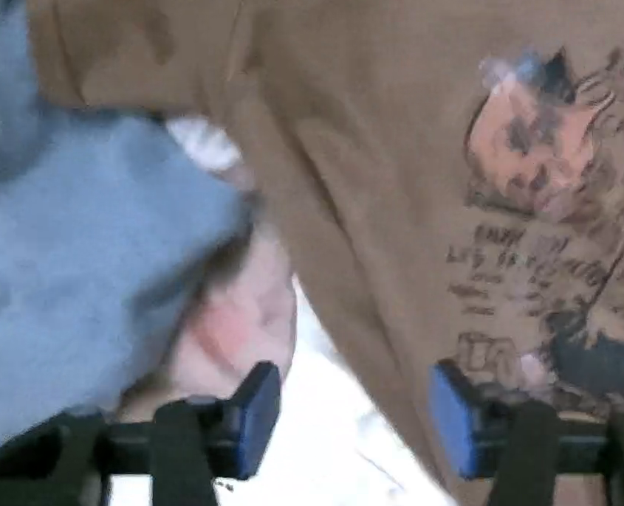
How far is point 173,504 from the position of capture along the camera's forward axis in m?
0.068

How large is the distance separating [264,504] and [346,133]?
0.226 m

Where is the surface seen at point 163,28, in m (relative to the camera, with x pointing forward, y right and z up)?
(0.295, -0.089, 0.132)

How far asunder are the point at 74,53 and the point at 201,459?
0.919 feet

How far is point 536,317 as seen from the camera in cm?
29.4

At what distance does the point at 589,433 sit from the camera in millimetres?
83

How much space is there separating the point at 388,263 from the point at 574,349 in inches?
4.82

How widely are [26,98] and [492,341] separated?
0.309m

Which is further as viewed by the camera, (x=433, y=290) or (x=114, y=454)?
(x=433, y=290)

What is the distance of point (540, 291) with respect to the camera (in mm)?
294

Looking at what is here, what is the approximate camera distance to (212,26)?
0.965 feet

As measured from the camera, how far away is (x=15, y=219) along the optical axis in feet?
0.980

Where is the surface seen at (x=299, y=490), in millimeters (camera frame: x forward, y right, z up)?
(305, -9, -142)

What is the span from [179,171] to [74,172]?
2.67 inches

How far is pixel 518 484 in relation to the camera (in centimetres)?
6.8

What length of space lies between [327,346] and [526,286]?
0.391ft

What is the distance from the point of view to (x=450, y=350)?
29.7cm

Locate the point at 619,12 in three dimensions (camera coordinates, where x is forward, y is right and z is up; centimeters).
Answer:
(28.5, 19.6, 15.6)

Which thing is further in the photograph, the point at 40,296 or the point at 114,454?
the point at 40,296

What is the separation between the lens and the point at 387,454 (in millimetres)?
300
